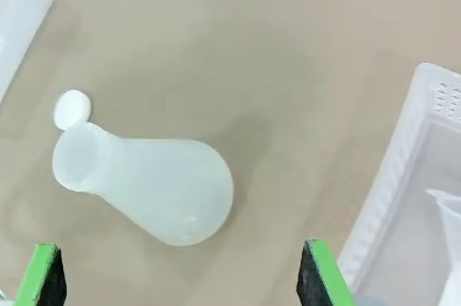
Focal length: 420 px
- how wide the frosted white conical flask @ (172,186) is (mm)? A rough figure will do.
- Somewhere near 69 mm.
